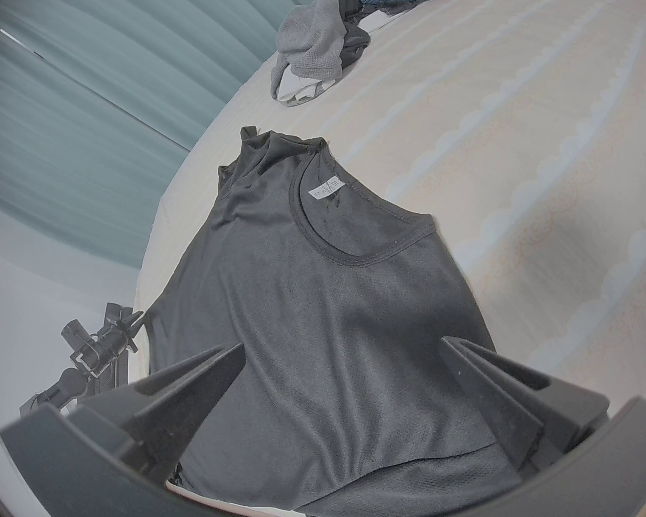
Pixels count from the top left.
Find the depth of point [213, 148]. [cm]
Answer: That's 62.3 centimetres.
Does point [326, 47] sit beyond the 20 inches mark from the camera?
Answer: nope
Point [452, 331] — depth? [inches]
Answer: Maybe 4.2 inches.
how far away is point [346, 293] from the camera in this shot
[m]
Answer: Somewhere near 0.159 metres.
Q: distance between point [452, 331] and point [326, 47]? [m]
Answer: I'd say 0.385 metres.
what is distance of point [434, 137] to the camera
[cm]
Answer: About 14.8 centimetres from the camera.
